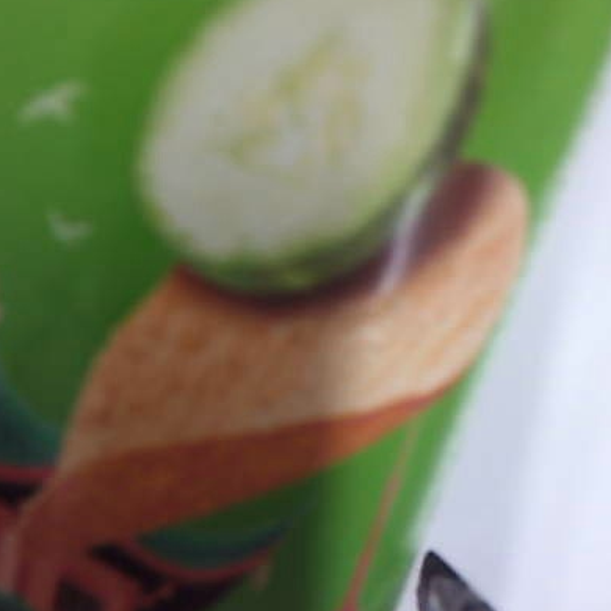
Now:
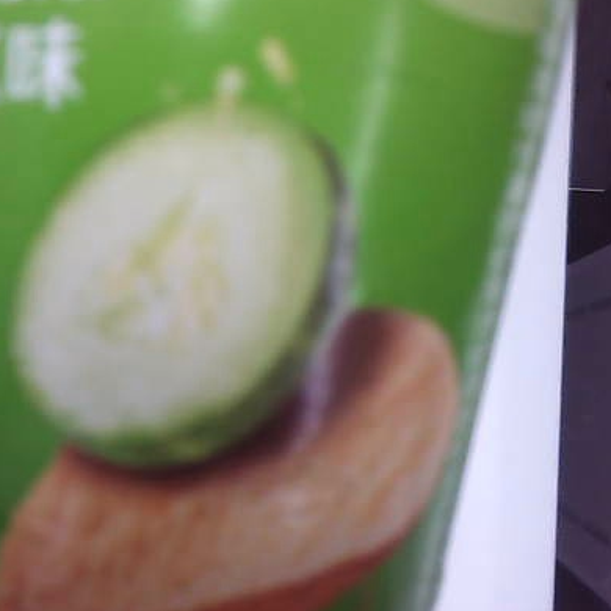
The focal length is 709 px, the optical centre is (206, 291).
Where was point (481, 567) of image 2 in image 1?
out of view
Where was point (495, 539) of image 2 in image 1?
out of view
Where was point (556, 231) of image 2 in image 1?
out of view
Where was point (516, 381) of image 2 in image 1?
out of view
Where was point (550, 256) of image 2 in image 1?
out of view
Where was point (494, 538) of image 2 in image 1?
out of view
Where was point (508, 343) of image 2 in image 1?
out of view
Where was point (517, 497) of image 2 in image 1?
out of view
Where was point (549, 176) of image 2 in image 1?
out of view
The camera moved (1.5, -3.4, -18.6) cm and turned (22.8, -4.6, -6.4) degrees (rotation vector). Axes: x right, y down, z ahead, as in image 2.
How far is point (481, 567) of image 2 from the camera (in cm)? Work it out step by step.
In image 1: out of view, so can't triangulate
Estimated depth ~ 29.6 cm
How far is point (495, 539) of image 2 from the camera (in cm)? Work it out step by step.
In image 1: out of view, so can't triangulate
Estimated depth ~ 29.7 cm
